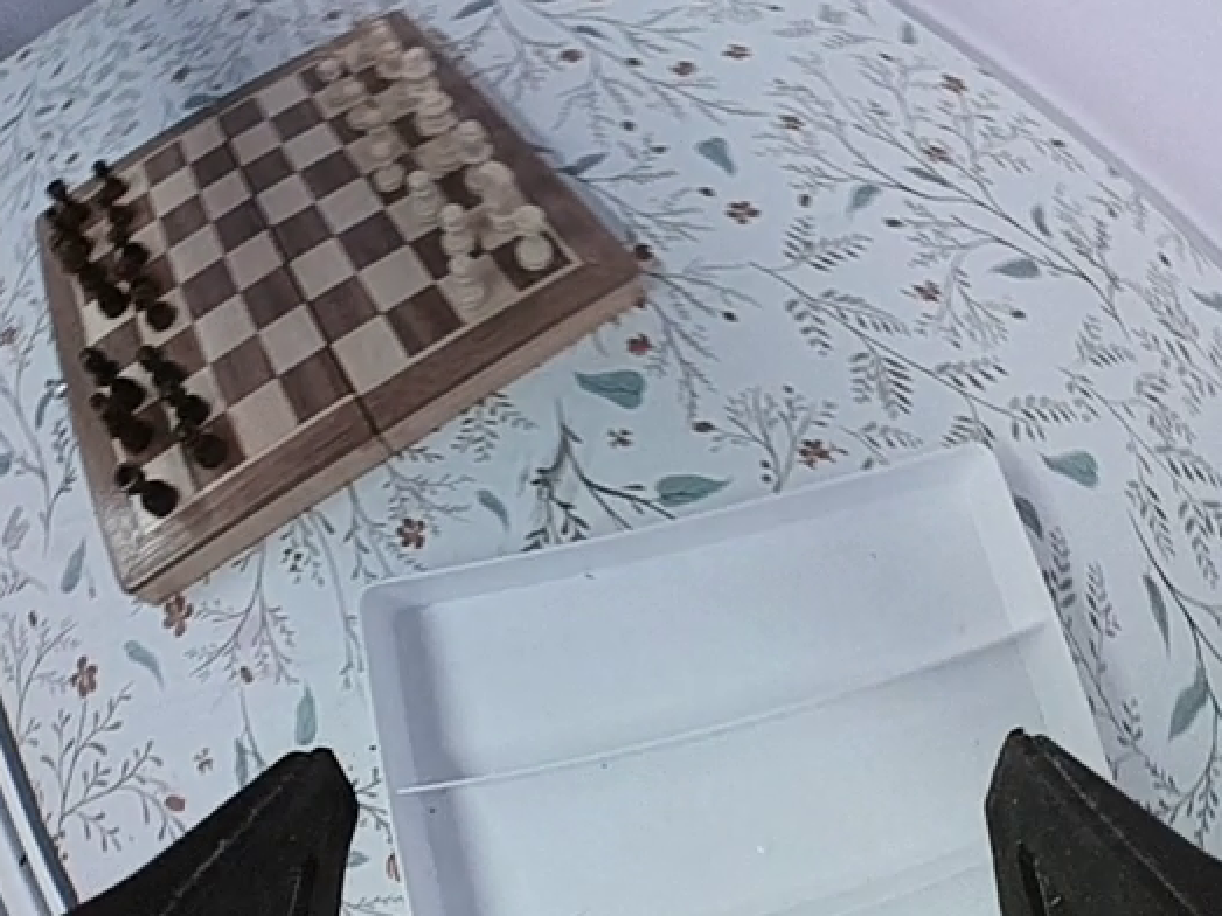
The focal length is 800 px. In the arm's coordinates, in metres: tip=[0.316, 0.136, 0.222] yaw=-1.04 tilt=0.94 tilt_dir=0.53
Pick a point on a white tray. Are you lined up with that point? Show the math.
White tray: pixel (711, 734)
Spot straight below the gripper: (662, 794)
Gap right in the picture ≈ 0.019 m
Gap up in the picture ≈ 0.023 m
Picture right, in the arm's axes = (cos(yaw), sin(yaw)) = (cos(-1.04), sin(-1.04)) = (0.506, -0.862)
Picture up, in the arm's axes = (-sin(yaw), cos(yaw)) = (0.862, 0.506)
Move = gap right · picture right + gap up · picture up = 0.019 · (0.506, -0.862) + 0.023 · (0.862, 0.506) = (0.029, -0.005) m
New position = tip + move = (0.316, 0.136) + (0.029, -0.005) = (0.345, 0.131) m
Length of the move = √(0.029² + (-0.005)²) = 0.029 m
Lined up (within 0.02 m)? 0.029 ≥ 0.02, so no
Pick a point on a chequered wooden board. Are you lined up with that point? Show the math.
Chequered wooden board: pixel (321, 332)
Spot straight below the gripper: (662, 794)
Gap right in the picture ≈ -0.157 m
Gap up in the picture ≈ 0.198 m
Picture right, in the arm's axes = (cos(yaw), sin(yaw)) = (cos(-1.04), sin(-1.04)) = (0.506, -0.862)
Picture up, in the arm's axes = (-sin(yaw), cos(yaw)) = (0.862, 0.506)
Move = gap right · picture right + gap up · picture up = -0.157 · (0.506, -0.862) + 0.198 · (0.862, 0.506) = (0.091, 0.236) m
New position = tip + move = (0.316, 0.136) + (0.091, 0.236) = (0.407, 0.372) m
Length of the move = √(0.091² + 0.236²) = 0.253 m
Lined up (within 0.02 m)? 0.253 ≥ 0.02, so no
